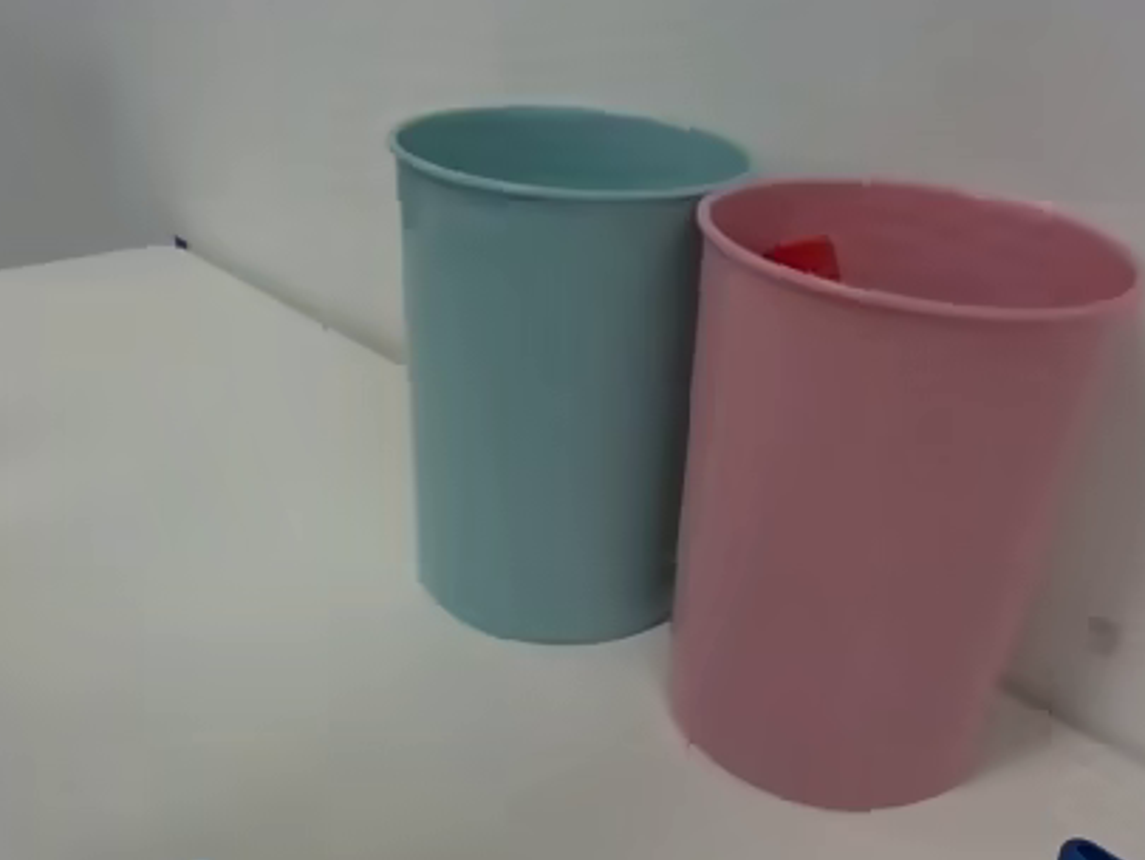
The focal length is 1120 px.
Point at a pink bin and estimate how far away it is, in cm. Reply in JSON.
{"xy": [863, 516], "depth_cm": 39.7}
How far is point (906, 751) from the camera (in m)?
0.457
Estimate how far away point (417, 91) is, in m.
0.706
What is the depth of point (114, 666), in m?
0.511
